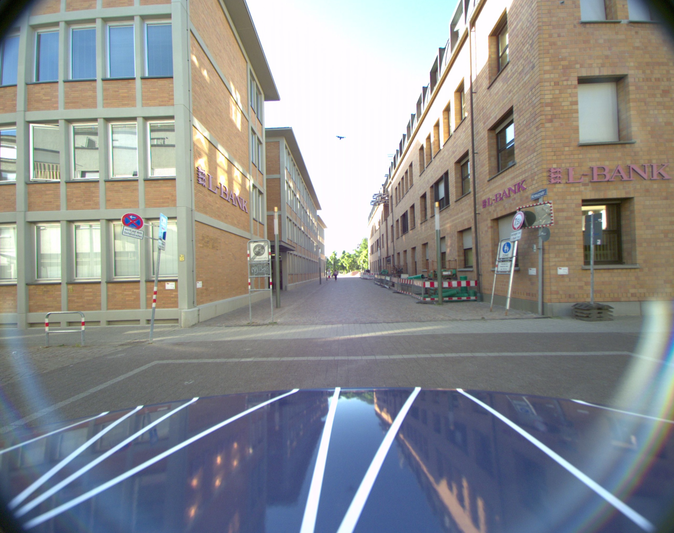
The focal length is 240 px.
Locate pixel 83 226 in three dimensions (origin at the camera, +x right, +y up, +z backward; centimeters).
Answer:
(-813, 137, -754)

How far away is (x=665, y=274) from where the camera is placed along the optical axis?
7.06 meters

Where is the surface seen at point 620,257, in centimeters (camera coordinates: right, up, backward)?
(884, 38, -742)

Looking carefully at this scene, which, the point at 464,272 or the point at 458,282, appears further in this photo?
the point at 458,282

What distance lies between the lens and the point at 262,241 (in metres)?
14.5

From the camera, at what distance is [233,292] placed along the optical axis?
35.0 feet

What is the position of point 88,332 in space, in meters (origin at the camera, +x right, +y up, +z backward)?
(-7.81, -1.98, -7.40)

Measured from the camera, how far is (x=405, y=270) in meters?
24.8

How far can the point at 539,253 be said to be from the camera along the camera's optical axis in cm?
708

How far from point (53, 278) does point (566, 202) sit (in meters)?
16.3

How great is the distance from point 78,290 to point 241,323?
506cm

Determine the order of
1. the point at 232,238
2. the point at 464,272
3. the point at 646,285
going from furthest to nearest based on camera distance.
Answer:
the point at 464,272 > the point at 232,238 > the point at 646,285

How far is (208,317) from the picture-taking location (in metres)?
8.24

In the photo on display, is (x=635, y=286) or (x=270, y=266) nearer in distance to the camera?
(x=635, y=286)

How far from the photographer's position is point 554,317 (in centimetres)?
715

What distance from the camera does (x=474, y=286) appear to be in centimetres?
1060

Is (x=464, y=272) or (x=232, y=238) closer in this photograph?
(x=232, y=238)

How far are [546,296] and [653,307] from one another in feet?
10.1

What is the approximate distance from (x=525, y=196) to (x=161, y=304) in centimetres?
1232

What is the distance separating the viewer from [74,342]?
256 inches

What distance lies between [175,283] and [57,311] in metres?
3.96

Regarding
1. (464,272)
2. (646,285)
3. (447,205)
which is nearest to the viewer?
(646,285)

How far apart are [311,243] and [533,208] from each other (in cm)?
2950
